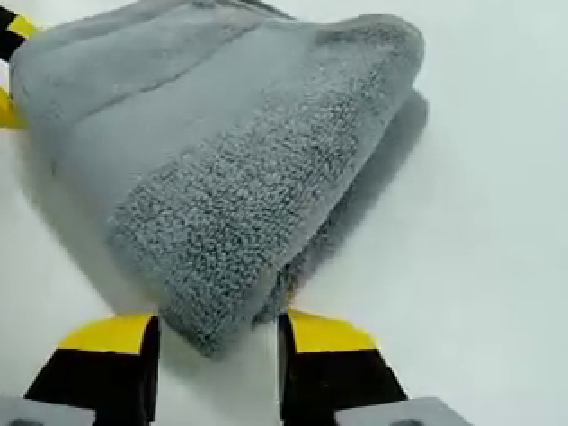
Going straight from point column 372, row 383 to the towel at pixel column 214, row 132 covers 0.10 metres.
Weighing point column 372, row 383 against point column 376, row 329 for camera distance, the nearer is point column 372, row 383.
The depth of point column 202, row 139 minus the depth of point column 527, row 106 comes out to -0.09 metres.
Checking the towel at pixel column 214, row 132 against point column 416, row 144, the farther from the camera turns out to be point column 416, row 144.
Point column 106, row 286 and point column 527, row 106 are 0.28 metres apart.
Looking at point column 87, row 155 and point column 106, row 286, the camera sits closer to point column 87, row 155.
